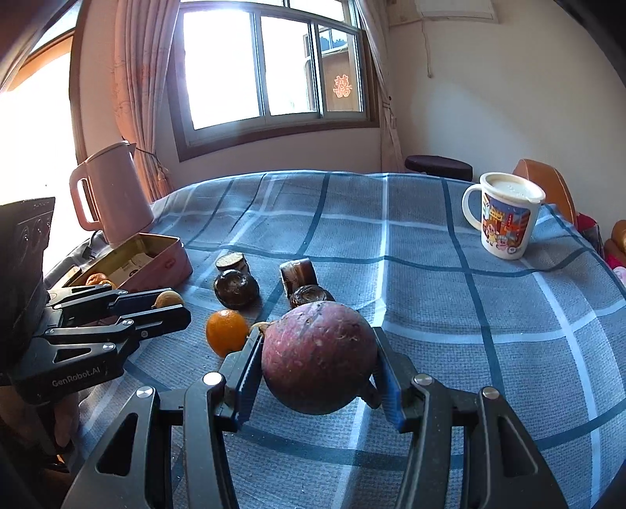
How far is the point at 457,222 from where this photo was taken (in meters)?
0.319

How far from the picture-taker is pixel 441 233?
1.030ft

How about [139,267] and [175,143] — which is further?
[175,143]

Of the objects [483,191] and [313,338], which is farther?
[483,191]

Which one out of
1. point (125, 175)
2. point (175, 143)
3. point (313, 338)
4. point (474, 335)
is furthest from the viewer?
point (175, 143)

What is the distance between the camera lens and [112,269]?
0.286 meters

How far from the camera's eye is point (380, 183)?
0.373 m

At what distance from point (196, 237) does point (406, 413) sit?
40.8cm

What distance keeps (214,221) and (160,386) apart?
1.053ft

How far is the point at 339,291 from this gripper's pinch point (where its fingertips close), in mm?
110

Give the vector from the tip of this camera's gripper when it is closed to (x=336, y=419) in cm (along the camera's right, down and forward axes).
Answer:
(1.2, 5.8, 0.1)

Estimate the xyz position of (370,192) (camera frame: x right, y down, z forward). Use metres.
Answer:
(0.090, -0.127, 0.373)

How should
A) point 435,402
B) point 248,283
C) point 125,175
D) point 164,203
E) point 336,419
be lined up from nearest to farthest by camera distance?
point 435,402, point 336,419, point 248,283, point 125,175, point 164,203

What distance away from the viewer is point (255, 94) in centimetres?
122.0

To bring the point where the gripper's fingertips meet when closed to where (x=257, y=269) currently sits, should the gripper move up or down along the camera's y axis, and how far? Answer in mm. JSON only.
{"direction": "up", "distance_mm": 36}

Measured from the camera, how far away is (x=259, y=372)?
9.7cm

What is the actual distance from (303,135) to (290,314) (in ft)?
5.546

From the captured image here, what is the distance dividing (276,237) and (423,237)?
0.207m

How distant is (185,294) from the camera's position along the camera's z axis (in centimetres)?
25.0

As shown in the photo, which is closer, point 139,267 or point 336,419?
point 336,419

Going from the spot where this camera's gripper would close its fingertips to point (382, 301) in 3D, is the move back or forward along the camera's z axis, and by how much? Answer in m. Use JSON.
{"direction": "forward", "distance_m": 0.075}

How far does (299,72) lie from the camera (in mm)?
1347

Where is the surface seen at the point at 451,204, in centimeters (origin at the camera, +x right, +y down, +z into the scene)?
(21.5, -10.3, 32.9)

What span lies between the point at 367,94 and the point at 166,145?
1.816 m

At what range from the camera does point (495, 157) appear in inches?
61.12

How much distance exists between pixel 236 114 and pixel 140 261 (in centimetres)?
130.9

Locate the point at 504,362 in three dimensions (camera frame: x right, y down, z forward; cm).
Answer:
(15.2, 7.5, 13.9)
